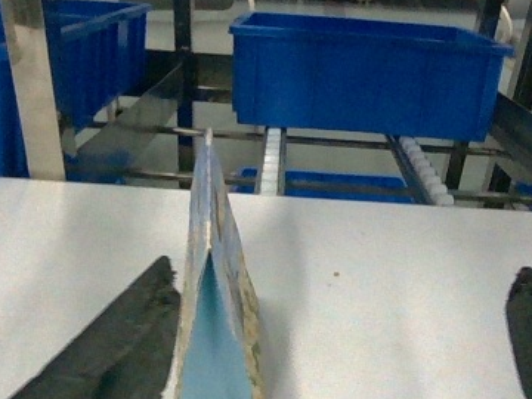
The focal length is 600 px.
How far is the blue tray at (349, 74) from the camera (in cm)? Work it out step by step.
Actual size ≈ 43.5 cm
Edge pixels: (234, 66), (496, 85)
Apparent size = √((496 − 234)² + (85 − 66)²) = 263 px
Depth = focal length × actual size / apparent size = 600 × 43.5 / 263 = 99.2 cm
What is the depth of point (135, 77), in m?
1.20
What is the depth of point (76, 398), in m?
0.07
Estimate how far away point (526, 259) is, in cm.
54.8
